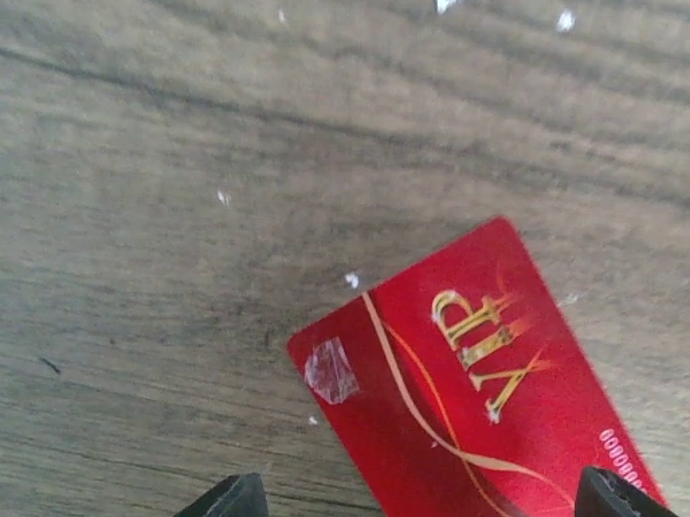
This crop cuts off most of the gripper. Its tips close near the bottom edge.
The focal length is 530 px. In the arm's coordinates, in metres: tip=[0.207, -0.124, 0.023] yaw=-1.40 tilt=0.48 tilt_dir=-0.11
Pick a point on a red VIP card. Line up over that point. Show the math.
Red VIP card: pixel (454, 382)
Going straight down, the gripper lands at: (412, 479)
Error right in the picture: about 0.010 m
Error up in the picture: about 0.021 m
Picture right, in the arm's axes = (cos(yaw), sin(yaw)) = (cos(-1.40), sin(-1.40)) = (0.170, -0.985)
Picture up, in the arm's axes = (-sin(yaw), cos(yaw)) = (0.985, 0.170)
Move = error right * picture right + error up * picture up = 0.010 * (0.170, -0.985) + 0.021 * (0.985, 0.170) = (0.022, -0.006) m
Goal = tip + move = (0.207, -0.124) + (0.022, -0.006) = (0.229, -0.130) m
Distance to move = sqrt(0.022^2 + (-0.006)^2) = 0.023 m
Lined up already (within 0.02 m)? 0.023 >= 0.02, so no
